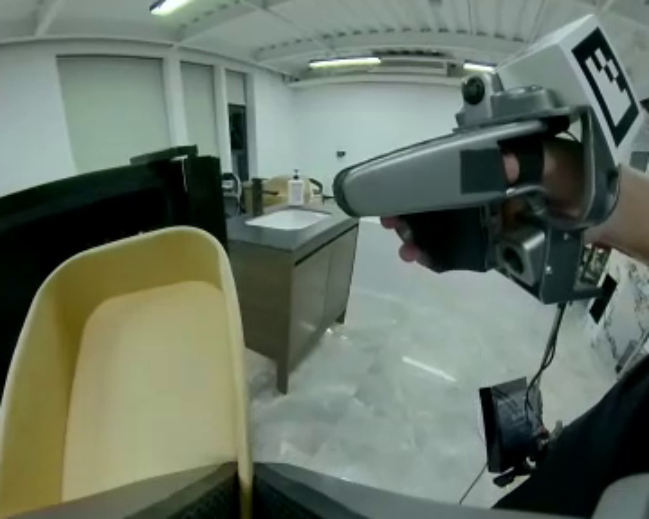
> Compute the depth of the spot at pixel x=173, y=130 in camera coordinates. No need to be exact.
358 cm.
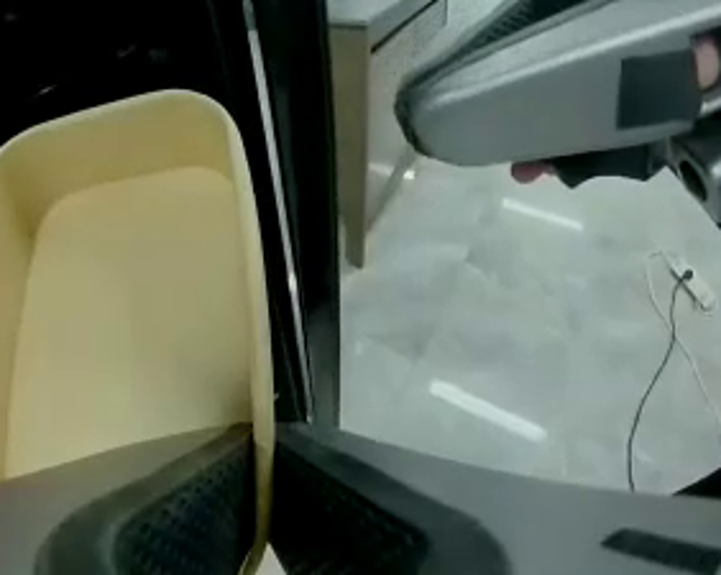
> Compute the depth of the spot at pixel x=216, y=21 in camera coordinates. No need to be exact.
21 cm.
